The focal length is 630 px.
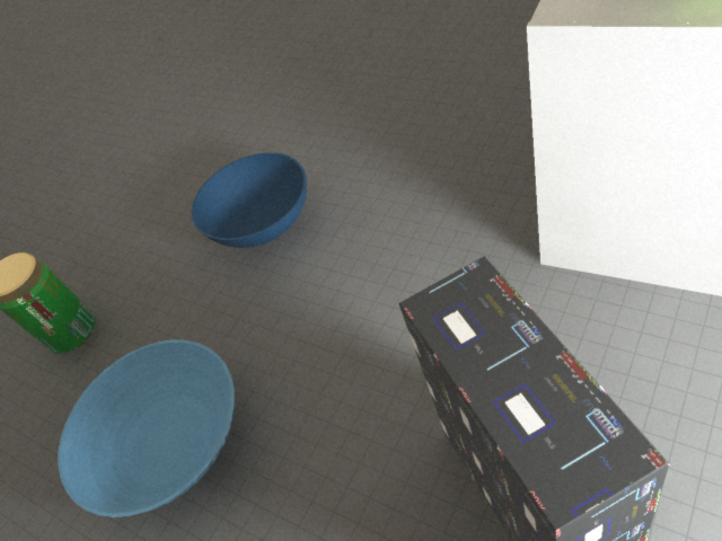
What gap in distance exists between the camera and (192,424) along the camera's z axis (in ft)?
2.000

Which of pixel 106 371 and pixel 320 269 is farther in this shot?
pixel 320 269

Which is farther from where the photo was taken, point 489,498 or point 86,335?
point 86,335

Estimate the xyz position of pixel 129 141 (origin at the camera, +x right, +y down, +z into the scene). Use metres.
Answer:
(-0.359, -0.200, 0.970)

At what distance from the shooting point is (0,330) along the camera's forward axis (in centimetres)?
77.1

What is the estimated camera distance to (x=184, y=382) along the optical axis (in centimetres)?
63.4

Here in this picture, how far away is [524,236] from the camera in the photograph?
65.6 cm

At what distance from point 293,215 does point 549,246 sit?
11.09 inches

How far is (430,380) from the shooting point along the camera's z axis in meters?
0.442

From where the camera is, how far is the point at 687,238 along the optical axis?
0.521 metres

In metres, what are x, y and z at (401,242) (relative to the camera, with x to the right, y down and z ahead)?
(0.044, -0.031, 0.694)

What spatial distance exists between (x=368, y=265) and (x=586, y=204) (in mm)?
242

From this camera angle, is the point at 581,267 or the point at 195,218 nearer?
the point at 581,267

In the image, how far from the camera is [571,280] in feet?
1.993

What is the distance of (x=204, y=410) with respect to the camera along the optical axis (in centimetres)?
61.5

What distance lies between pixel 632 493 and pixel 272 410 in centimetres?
37.1

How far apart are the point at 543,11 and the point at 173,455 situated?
49.4 cm
